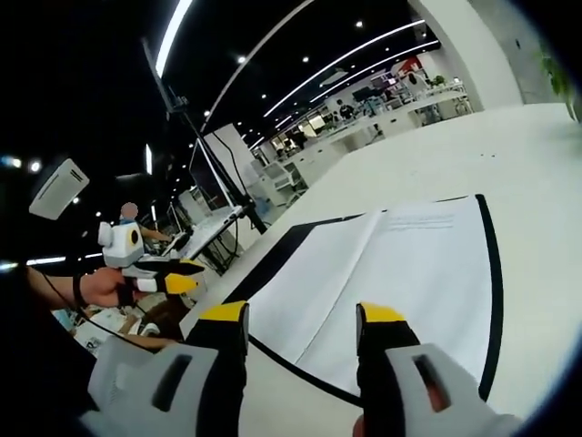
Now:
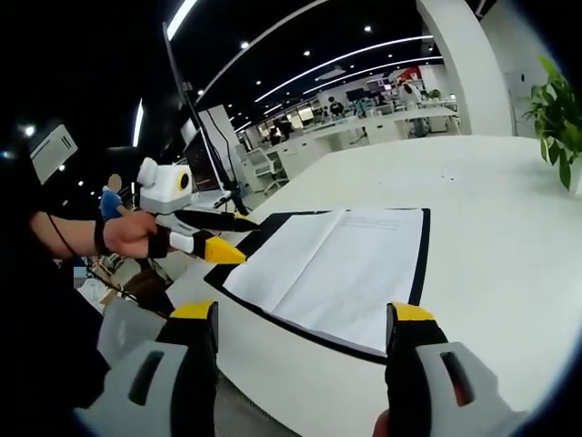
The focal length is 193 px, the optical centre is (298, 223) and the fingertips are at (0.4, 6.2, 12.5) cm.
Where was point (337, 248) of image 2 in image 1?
[381, 260]
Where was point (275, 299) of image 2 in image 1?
[304, 339]
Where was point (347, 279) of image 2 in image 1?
[405, 297]
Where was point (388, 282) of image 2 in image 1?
[462, 295]
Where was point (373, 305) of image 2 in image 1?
[454, 329]
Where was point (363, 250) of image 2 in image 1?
[417, 259]
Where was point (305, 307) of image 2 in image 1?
[342, 353]
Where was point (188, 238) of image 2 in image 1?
[151, 281]
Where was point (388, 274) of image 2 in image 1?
[459, 284]
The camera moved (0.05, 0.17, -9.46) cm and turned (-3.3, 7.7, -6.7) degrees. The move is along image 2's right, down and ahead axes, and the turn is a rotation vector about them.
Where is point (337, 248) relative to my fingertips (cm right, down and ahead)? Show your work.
Match in image 1: (381, 260)
Lens distortion: too large to triangulate
Estimated depth ~ 35.4 cm
Right of the camera ~ 7.4 cm
Down from the camera ~ 4.7 cm
Offset = (right, down, depth) - fingertips = (7.4, 4.7, 35.4) - (0.4, 6.2, 12.5) = (7.0, -1.5, 22.9) cm
Would closing now pinch that exact spot? no
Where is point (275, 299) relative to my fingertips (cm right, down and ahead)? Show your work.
Match in image 1: (304, 339)
Lens distortion: too large to triangulate
Estimated depth ~ 30.2 cm
Right of the camera ~ -3.9 cm
Down from the camera ~ 12.8 cm
Offset = (right, down, depth) - fingertips = (-3.9, 12.8, 30.2) - (0.4, 6.2, 12.5) = (-4.3, 6.6, 17.7) cm
Would closing now pinch that exact spot? no
